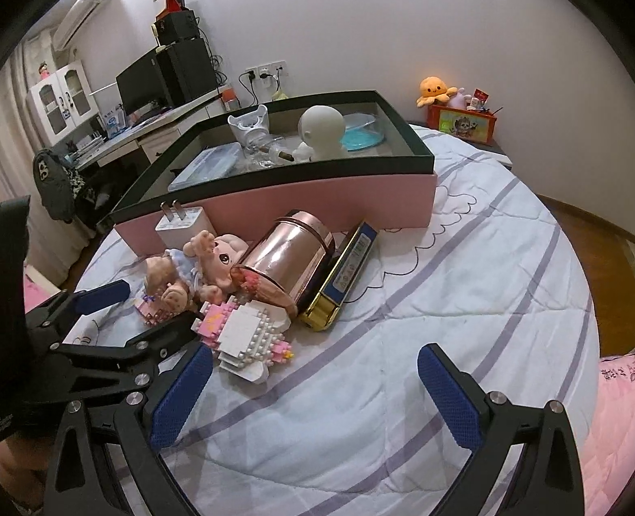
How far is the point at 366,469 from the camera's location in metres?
0.082

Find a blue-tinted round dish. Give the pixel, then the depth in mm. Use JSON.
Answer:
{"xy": [363, 133], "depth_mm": 277}

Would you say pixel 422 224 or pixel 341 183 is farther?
pixel 422 224

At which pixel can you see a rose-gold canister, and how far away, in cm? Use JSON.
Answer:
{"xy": [290, 257], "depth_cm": 13.2}

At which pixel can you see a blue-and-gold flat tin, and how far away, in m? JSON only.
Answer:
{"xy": [346, 273], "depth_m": 0.146}

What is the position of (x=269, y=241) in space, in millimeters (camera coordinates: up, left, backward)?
(9, 27, -137)

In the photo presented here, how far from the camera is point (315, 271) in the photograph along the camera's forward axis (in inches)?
5.49

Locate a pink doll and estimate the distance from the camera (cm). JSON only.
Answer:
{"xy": [204, 261], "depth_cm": 14.2}

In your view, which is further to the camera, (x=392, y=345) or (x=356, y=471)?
(x=392, y=345)

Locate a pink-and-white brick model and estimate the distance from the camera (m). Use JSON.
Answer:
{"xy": [249, 334], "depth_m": 0.116}

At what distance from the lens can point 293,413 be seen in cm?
10.7

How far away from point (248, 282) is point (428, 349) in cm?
9.8

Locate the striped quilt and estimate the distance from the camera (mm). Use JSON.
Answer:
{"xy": [440, 322], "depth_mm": 127}

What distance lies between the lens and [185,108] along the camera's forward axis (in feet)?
2.974

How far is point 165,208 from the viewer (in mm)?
157

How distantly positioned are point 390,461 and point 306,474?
1.55 inches

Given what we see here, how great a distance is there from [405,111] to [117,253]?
136.9 cm

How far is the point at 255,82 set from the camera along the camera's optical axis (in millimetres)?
1138

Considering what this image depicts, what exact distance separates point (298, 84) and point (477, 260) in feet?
4.524

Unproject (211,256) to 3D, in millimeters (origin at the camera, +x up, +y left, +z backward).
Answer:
(1, 65, -143)

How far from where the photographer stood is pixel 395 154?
23.6 centimetres

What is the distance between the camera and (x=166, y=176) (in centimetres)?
25.9

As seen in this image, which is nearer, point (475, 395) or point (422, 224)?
point (475, 395)
